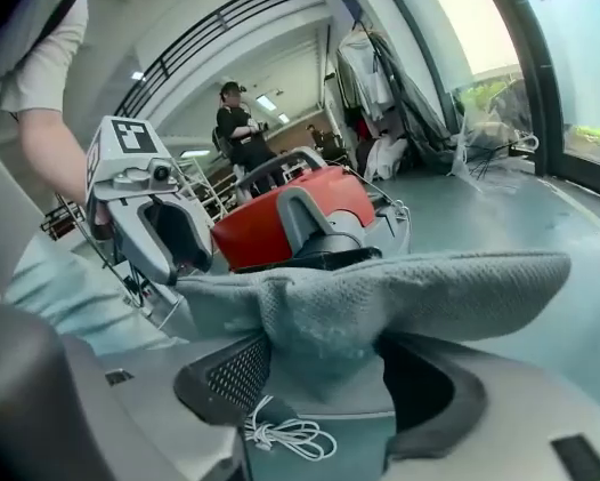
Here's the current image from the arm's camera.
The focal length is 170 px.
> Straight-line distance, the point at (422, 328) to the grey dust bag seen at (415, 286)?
~2.9 cm
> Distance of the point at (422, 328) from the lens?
~7.7 cm
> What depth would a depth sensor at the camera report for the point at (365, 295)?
~8.1 cm
